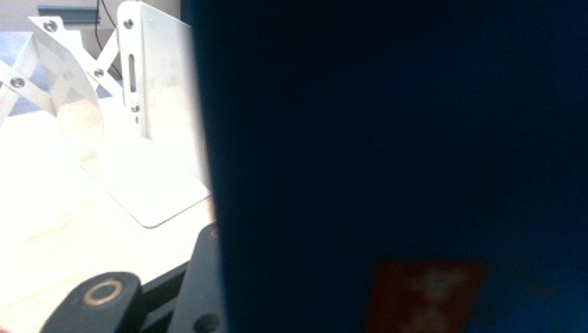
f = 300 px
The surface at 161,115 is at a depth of 361 mm.
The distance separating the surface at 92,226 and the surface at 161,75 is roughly 172 mm.
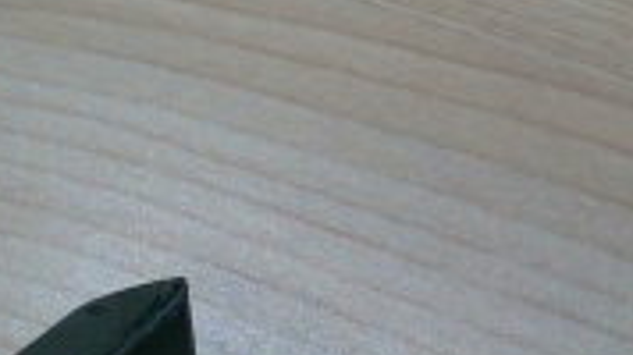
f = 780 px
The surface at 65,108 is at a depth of 136 mm.
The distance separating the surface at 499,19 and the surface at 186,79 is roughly 53 mm.
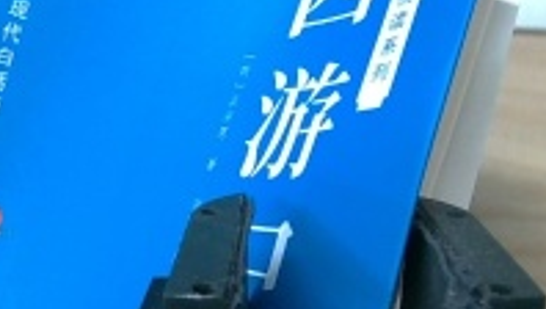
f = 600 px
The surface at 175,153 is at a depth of 138 mm.
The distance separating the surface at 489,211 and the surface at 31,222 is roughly 141 mm.
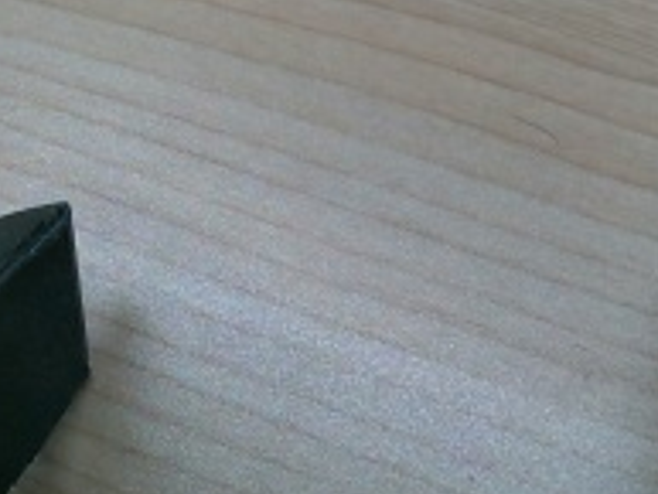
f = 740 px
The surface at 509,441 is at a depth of 95 mm.
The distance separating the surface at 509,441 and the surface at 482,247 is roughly 26 mm.
